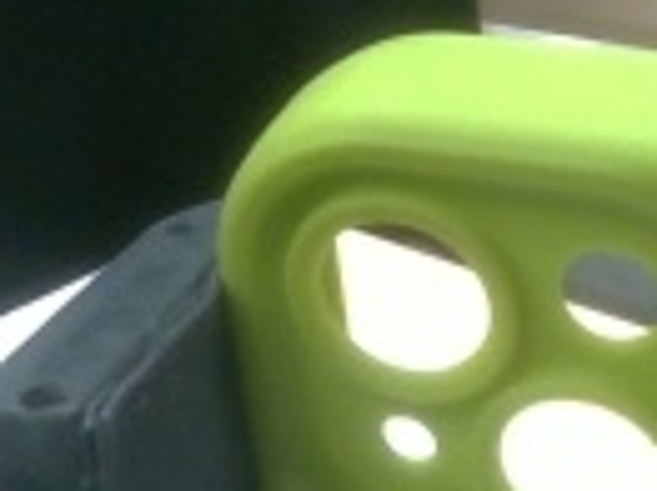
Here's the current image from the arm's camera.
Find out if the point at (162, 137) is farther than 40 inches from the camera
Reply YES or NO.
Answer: YES
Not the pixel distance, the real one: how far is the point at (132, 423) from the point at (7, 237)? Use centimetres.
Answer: 135.6 centimetres
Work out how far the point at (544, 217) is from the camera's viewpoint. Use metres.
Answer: 0.074 metres
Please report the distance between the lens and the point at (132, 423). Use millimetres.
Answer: 75 millimetres
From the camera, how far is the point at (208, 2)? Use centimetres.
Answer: 155.2 centimetres
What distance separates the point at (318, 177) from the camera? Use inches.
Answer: 3.1 inches
